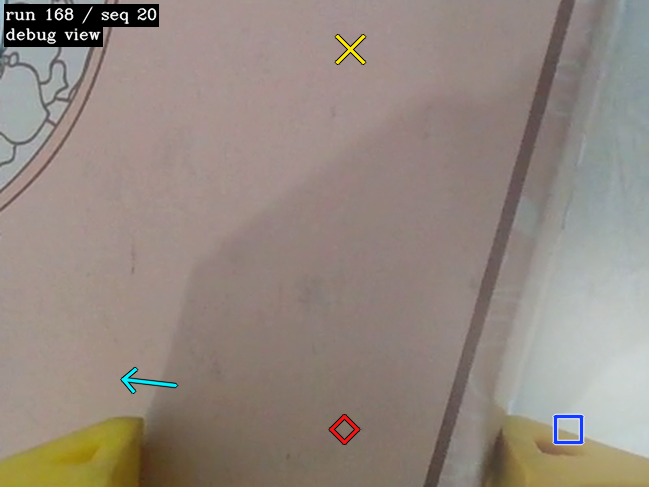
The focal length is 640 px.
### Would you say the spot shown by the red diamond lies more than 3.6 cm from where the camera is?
yes

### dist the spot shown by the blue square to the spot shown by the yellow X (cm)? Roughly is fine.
11 cm

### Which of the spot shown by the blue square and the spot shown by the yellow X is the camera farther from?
the spot shown by the blue square

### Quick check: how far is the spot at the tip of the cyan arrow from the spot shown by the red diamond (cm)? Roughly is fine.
3 cm

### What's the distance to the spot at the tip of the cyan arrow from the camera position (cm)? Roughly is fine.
9 cm

